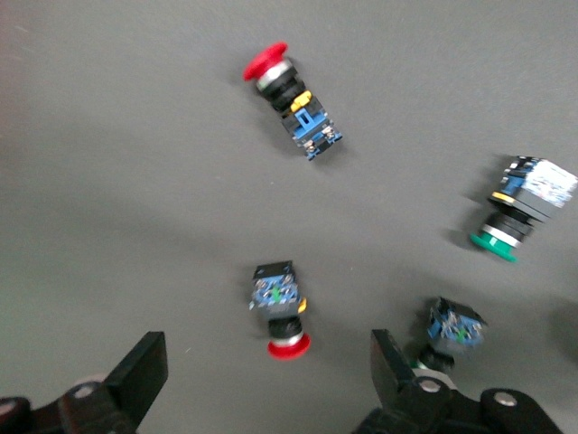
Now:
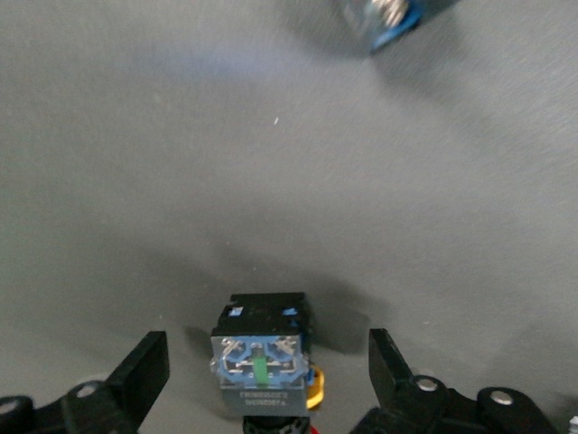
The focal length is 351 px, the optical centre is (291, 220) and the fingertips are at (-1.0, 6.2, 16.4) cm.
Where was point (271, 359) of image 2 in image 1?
[281, 287]
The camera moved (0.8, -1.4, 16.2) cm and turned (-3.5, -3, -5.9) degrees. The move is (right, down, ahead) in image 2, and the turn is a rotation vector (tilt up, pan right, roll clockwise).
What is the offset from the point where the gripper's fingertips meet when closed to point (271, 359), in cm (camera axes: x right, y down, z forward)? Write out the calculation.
In image 1: (281, 287)
Lens distortion: small
Without the rotation = (281, 287) rotated by (3.5, 3, 5.9) degrees = (294, 265)
Parallax in y = 265 - 359 = -94 px
Pixels from centre = 265 - 220 = 45 px
Depth = (focal length * move down - pixels from centre * move ahead) / parallax = (351 * (-1.4) - 45 * 16.2) / (-94) = (-491.4 - 729) / (-94) = -1220.4 / (-94) = 13.0 cm
Right of the camera = (x - centre x) * depth / focal length = (271 - 291) * 13.0 / 351 = -0.7 cm
Down from the camera = (y - centre y) * depth / focal length = (359 - 220) * 13.0 / 351 = 5.1 cm
From the fingertips = (right, down, depth) - fingertips = (-0.7, 5.1, 13.0) - (-1.0, 6.2, 16.4) = (0.3, -1.1, -3.4) cm
Would the fingertips close on that exact spot? maybe
